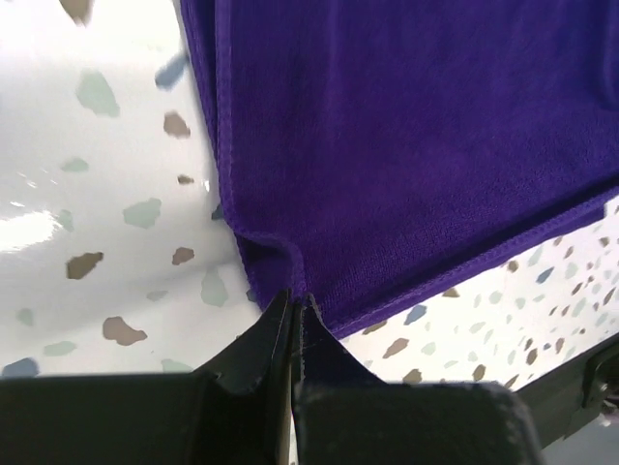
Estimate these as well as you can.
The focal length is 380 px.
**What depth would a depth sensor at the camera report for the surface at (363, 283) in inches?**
~7.9 inches.

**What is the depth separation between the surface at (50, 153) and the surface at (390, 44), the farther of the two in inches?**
~1.6 inches.

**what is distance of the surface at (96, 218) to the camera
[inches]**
~5.8 inches.

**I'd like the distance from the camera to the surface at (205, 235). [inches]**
~6.6 inches.

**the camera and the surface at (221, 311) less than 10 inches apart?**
Yes.

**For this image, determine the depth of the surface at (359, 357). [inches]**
~9.5 inches.

